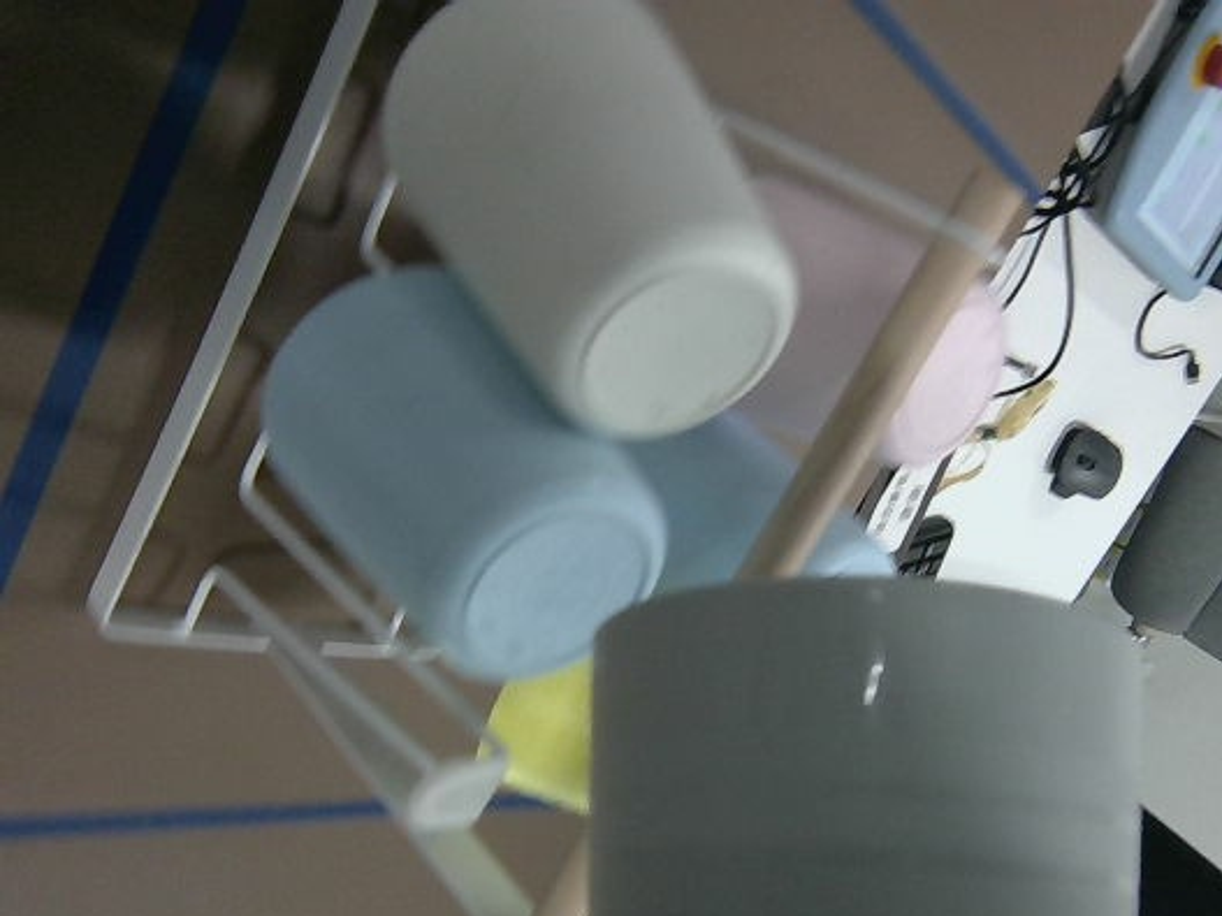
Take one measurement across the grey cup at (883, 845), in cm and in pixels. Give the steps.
Physical size ≈ 6.3 cm
Edge pixels: (594, 845), (1137, 845)
Size in pixels = 1137 − 594 = 543 px
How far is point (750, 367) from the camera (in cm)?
23.9
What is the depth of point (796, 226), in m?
0.301
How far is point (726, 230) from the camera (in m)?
0.209
